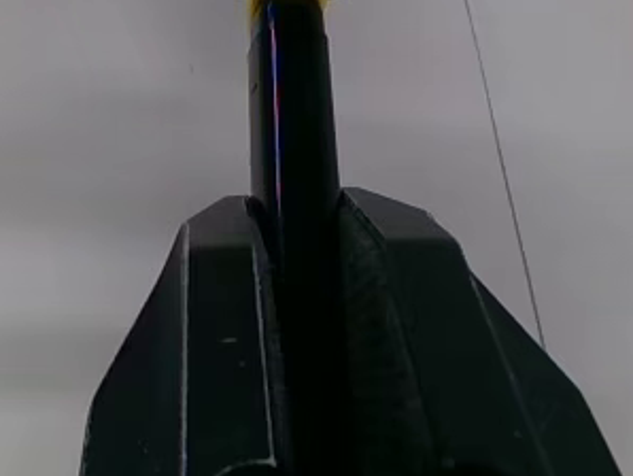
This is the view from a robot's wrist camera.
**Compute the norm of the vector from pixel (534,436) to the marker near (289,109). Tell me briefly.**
Somewhere around 4.7 centimeters.

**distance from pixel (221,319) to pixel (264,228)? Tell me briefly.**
About 2.5 centimeters, straight-line.

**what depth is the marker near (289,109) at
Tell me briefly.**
9.7 centimeters from the camera.

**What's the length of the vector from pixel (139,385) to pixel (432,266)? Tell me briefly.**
2.7 centimeters or so.

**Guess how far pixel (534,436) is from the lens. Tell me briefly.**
The depth is 6.5 centimeters.

